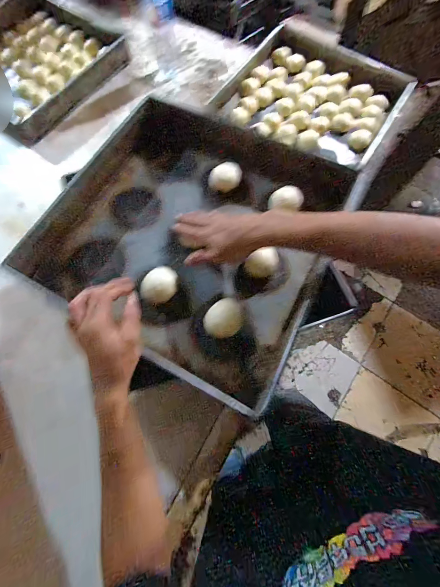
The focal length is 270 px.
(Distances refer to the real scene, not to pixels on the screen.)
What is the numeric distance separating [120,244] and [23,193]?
0.385 m

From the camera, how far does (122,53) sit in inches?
28.66

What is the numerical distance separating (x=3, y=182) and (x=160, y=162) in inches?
17.97

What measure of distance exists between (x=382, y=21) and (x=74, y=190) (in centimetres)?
178.9

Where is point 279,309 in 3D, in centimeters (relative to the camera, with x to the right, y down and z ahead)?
(9.1, 2.3, 42.8)

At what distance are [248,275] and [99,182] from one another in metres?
0.290

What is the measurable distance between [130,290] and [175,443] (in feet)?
0.992

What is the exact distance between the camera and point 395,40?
1283mm

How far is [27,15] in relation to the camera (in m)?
0.752

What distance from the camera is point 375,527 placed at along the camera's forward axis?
25.5cm

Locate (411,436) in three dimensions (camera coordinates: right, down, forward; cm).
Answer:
(84.9, 63.0, 130.1)

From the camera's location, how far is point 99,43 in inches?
29.35

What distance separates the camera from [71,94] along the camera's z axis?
2.309 feet

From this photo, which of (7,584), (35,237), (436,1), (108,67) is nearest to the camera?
(35,237)

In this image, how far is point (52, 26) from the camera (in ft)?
2.564

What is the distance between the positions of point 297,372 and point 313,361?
0.098 m

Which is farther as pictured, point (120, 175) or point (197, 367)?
point (120, 175)

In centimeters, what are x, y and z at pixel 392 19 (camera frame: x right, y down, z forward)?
(81.9, -131.2, 124.2)

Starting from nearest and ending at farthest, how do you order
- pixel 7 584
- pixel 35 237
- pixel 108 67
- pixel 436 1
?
pixel 35 237 < pixel 7 584 < pixel 108 67 < pixel 436 1

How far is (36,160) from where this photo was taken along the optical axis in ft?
2.138

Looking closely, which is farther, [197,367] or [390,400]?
[390,400]

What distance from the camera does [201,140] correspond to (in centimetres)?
47.5

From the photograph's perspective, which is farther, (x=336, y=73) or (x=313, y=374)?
(x=313, y=374)
